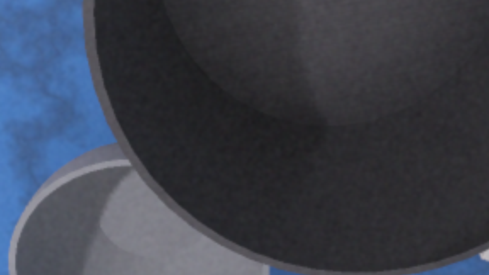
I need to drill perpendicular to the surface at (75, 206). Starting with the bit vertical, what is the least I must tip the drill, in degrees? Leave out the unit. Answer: 47
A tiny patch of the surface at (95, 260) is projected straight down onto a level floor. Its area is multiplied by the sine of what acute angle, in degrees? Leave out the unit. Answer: 43
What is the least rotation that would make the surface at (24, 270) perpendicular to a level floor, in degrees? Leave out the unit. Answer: 6
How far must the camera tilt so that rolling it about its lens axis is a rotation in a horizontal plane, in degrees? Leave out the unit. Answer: 25
